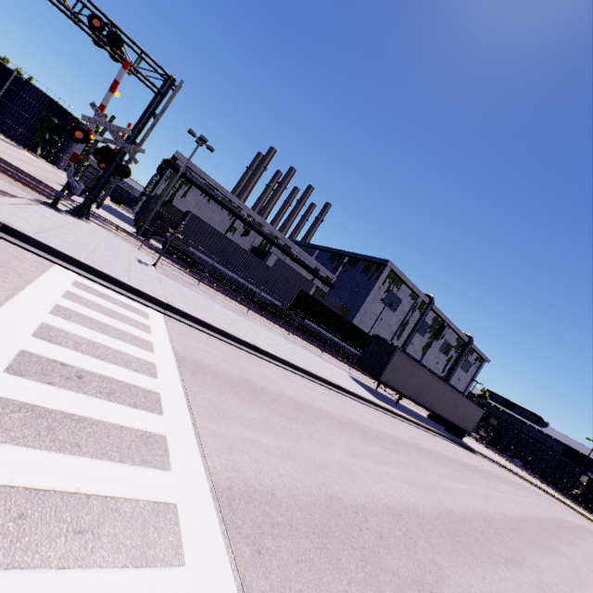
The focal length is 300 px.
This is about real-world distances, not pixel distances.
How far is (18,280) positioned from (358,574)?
722 cm

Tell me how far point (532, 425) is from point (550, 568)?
213ft

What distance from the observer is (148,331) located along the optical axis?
23.1 ft

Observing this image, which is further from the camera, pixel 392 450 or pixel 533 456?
pixel 533 456

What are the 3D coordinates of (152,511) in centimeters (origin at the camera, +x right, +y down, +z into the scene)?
(-135, 201, 277)

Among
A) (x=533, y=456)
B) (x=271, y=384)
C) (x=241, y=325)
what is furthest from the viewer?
(x=533, y=456)

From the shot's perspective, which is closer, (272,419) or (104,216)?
(272,419)

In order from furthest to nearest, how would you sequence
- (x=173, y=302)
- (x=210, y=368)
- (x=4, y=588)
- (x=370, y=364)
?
(x=370, y=364)
(x=173, y=302)
(x=210, y=368)
(x=4, y=588)

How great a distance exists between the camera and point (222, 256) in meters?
25.4

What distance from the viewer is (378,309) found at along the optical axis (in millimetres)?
46938

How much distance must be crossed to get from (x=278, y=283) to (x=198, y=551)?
26087 millimetres

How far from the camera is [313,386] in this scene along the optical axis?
12.2 metres

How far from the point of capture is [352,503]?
16.8 ft

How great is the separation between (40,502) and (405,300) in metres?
51.2

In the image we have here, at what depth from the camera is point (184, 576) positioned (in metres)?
2.41

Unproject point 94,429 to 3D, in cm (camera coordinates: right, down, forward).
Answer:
(-224, 147, 328)

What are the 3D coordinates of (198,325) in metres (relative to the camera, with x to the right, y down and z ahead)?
(-3.31, 0.99, 10.03)

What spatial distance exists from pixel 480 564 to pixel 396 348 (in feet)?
50.5

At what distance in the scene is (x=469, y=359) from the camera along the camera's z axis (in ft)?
209

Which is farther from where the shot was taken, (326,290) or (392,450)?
(326,290)

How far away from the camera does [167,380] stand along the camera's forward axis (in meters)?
5.32

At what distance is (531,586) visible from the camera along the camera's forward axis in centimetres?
638

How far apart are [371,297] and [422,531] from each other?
40360 mm
